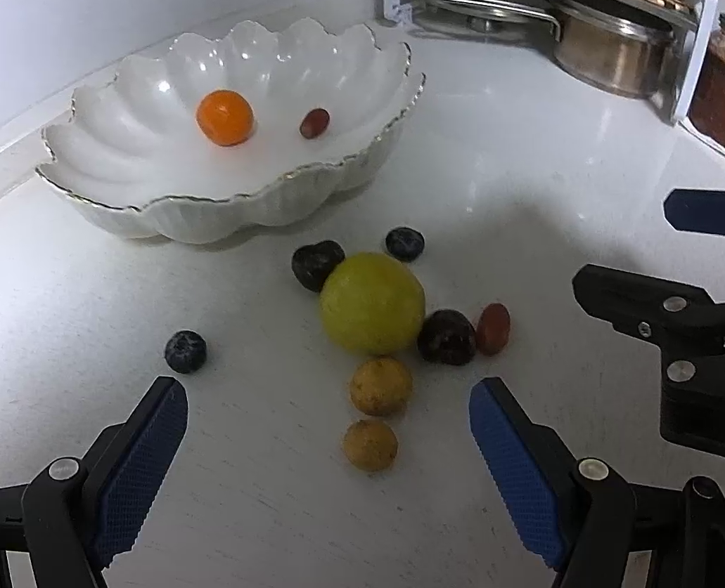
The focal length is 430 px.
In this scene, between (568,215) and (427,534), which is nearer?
(427,534)

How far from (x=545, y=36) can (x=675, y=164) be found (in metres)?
0.323

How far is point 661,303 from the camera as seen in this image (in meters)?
0.102

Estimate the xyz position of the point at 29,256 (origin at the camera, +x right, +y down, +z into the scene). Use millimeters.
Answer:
(-256, -26, 261)

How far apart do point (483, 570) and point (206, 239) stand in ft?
0.700

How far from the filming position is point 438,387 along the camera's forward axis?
203 mm

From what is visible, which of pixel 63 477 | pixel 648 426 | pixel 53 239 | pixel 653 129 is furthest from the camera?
pixel 653 129

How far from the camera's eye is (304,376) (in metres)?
0.208

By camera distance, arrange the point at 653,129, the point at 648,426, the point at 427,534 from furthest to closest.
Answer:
the point at 653,129 → the point at 648,426 → the point at 427,534

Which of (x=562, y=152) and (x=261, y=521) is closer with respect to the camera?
(x=261, y=521)

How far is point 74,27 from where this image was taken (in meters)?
0.287

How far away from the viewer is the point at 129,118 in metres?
0.317

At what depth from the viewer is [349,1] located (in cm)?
49.4

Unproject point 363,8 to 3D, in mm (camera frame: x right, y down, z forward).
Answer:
(8, -401, 515)

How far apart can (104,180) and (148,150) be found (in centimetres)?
5.7

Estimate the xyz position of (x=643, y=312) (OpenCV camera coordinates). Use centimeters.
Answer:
(8.3, 0.7, 10.8)

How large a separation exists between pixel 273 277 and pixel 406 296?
91mm

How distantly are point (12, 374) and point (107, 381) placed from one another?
78 mm

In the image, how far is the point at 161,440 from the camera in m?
0.091

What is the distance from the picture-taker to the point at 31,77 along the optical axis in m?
0.285

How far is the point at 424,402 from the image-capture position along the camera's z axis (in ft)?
0.650

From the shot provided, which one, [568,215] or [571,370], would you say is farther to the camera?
[568,215]

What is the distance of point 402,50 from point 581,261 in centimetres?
19.9
